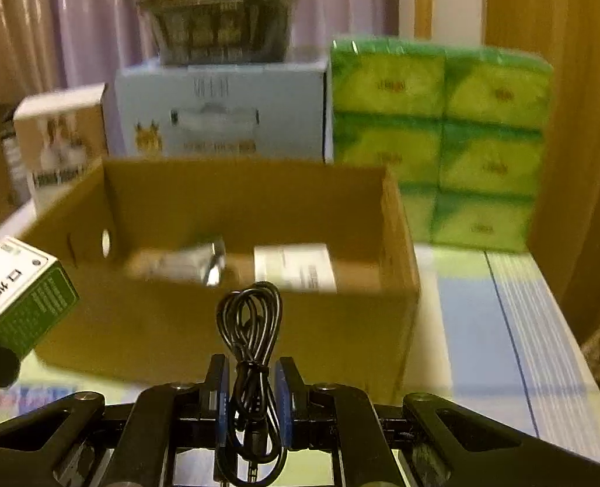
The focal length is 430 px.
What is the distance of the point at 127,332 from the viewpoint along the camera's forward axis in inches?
12.39

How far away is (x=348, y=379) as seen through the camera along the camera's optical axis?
319 mm

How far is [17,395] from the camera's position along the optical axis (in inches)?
11.47

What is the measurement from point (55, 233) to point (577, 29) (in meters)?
0.821

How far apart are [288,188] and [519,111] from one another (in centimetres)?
28.7

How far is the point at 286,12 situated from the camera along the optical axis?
476 mm

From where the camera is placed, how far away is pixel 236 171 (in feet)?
1.520

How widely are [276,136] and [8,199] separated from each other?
4.096ft

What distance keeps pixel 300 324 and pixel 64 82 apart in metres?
1.605

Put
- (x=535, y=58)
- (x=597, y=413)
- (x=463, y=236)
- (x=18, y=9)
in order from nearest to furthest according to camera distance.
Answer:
1. (x=597, y=413)
2. (x=535, y=58)
3. (x=463, y=236)
4. (x=18, y=9)

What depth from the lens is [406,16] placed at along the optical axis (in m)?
1.110

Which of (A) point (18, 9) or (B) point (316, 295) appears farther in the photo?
(A) point (18, 9)

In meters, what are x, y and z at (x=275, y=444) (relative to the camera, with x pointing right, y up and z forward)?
(-0.006, -0.057, 0.115)

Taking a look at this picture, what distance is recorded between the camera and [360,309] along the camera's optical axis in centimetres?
28.1

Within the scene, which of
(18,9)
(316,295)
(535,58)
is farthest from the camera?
(18,9)

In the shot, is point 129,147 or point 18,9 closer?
point 129,147

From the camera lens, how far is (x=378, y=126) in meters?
0.489

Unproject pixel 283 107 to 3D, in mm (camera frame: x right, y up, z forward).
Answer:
(-17, 163, 504)

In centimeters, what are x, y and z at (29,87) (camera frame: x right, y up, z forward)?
(-107.7, 65.6, 144.7)

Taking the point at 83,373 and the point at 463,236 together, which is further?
the point at 463,236

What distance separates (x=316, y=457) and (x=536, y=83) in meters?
0.447

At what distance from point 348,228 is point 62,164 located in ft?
1.325

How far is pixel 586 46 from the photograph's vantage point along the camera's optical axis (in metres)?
0.578
